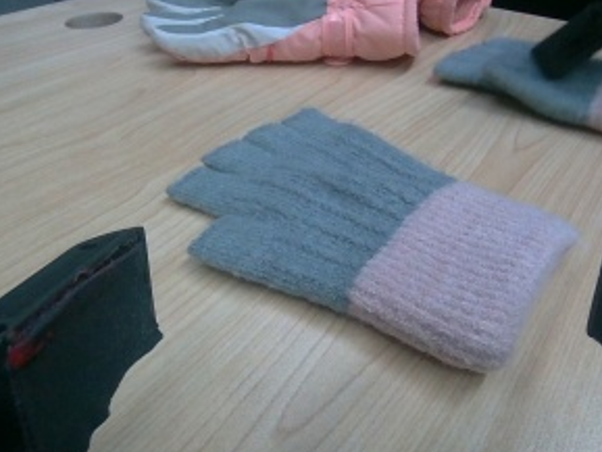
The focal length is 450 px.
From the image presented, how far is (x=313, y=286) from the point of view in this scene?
15.6 cm

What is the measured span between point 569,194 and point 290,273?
13.8 centimetres

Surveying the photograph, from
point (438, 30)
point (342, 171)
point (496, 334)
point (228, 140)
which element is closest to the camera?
point (496, 334)

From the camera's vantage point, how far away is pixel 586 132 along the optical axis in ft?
0.802

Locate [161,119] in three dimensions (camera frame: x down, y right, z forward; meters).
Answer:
(-0.062, -0.081, 0.272)

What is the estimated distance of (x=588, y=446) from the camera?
11.7 cm

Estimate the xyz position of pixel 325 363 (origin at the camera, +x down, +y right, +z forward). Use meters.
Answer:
(0.043, 0.008, 0.142)

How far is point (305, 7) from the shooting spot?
1.033 ft

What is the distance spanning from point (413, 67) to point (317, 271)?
218 mm

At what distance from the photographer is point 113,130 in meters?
0.265

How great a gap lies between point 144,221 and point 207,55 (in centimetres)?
16.7

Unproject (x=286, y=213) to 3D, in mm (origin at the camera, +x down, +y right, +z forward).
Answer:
(-5, -6, 186)

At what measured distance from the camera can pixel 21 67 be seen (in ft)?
1.127

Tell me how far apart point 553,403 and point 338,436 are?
0.064 m

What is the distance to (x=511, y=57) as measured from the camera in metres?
0.286

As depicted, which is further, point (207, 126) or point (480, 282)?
point (207, 126)

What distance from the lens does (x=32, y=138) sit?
26.1cm

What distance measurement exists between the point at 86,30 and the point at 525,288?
41.8cm

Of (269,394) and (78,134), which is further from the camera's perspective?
(78,134)

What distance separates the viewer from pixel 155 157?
241 mm

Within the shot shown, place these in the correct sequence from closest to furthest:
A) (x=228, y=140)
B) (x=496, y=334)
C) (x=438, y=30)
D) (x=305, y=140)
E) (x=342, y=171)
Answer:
(x=496, y=334)
(x=342, y=171)
(x=305, y=140)
(x=228, y=140)
(x=438, y=30)

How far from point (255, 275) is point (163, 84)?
201 millimetres

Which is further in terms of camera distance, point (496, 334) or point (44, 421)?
point (496, 334)
